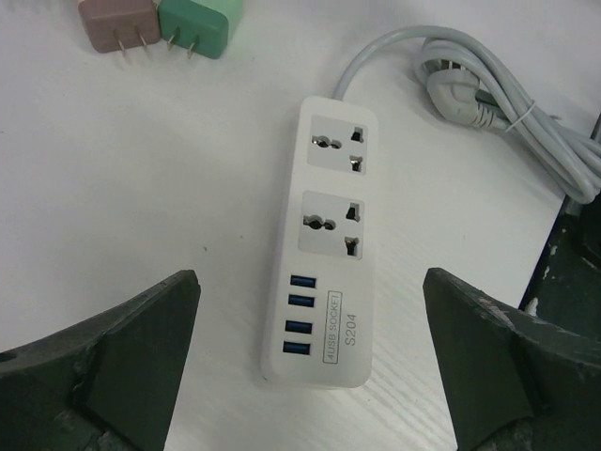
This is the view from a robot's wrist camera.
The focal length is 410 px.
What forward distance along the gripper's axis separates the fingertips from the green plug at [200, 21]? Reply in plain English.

Roughly 6.8 inches ahead of the tips.

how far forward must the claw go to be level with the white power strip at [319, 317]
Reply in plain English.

0.3 inches or so.

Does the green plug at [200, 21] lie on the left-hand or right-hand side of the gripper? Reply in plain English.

left

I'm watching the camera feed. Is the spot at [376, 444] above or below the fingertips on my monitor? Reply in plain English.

The spot at [376, 444] appears below the fingertips in the photo.

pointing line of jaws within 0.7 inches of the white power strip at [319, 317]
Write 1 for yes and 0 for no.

0

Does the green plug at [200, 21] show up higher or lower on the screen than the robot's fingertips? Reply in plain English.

In the 2D image, the green plug at [200, 21] appears higher than the robot's fingertips.

